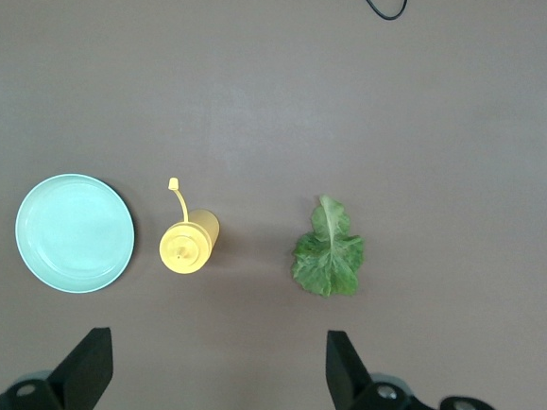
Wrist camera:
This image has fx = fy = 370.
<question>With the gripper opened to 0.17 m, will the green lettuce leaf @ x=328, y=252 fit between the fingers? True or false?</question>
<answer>True.</answer>
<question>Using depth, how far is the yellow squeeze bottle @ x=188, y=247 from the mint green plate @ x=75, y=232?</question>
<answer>27.4 cm.</answer>
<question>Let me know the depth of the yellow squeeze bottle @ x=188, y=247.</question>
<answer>44.6 cm.</answer>
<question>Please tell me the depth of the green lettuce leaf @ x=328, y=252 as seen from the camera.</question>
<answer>59.1 cm.</answer>
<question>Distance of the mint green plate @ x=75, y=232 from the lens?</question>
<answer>61.3 cm.</answer>
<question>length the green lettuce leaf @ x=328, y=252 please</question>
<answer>15.7 cm.</answer>
